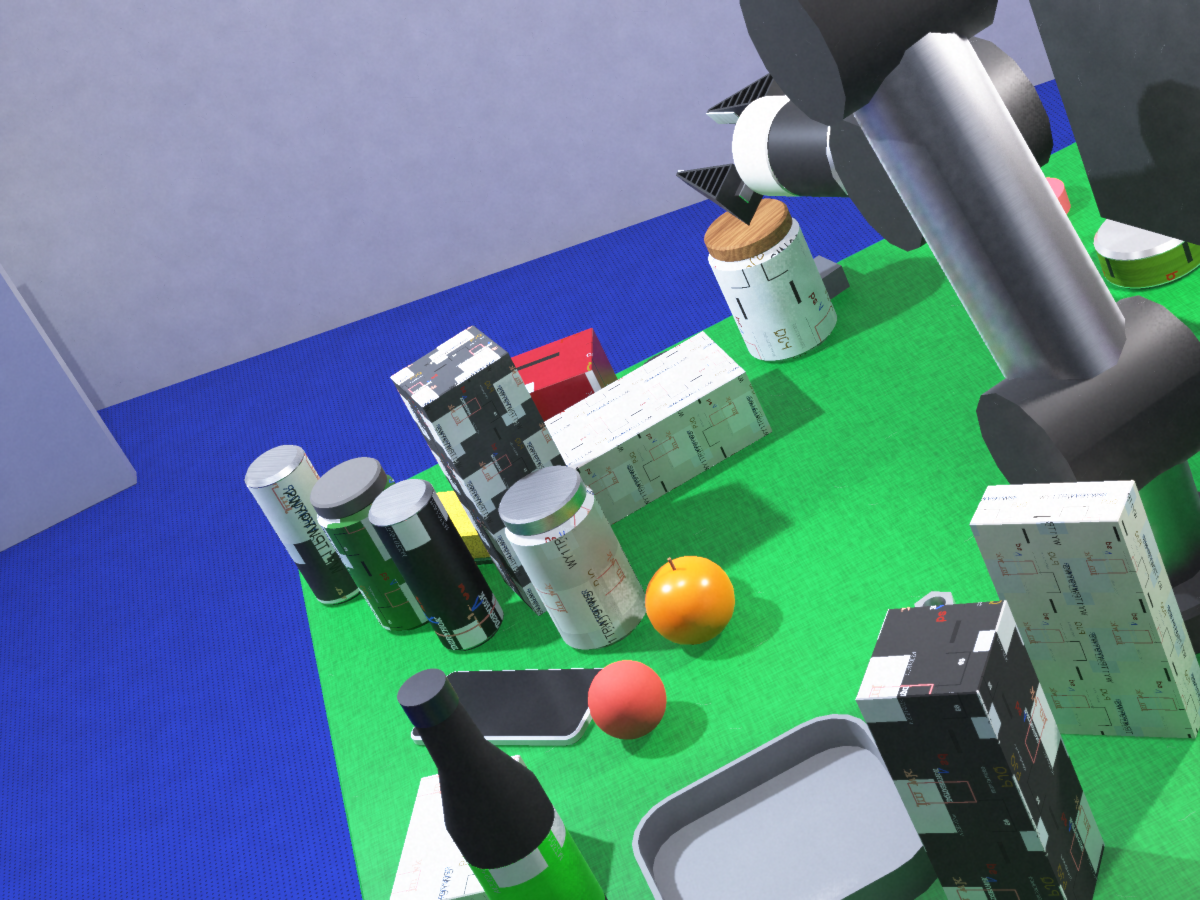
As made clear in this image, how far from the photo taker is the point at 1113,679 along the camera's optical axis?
122.8 centimetres

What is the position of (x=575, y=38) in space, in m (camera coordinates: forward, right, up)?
(4.082, -0.047, 0.796)

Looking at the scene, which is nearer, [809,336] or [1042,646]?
[1042,646]

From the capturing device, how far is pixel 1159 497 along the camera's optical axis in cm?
125.7

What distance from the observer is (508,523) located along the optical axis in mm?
1492

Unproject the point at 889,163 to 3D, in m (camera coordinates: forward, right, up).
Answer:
(1.227, 0.168, 0.167)

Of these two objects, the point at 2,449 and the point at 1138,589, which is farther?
the point at 2,449

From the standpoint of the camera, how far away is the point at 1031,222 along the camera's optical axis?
121.1 cm

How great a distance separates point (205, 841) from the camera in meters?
3.184

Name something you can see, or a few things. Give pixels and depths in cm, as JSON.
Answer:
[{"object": "box", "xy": [660, 426], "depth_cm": 164.9}]

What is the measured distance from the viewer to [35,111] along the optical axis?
167.37 inches

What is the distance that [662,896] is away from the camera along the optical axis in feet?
4.230

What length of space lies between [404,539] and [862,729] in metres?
0.402

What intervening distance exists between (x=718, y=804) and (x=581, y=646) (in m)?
0.229

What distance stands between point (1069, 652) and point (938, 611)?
153mm

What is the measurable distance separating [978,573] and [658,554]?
27.6 cm

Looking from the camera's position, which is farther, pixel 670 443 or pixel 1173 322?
pixel 670 443

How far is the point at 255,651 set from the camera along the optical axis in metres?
3.566
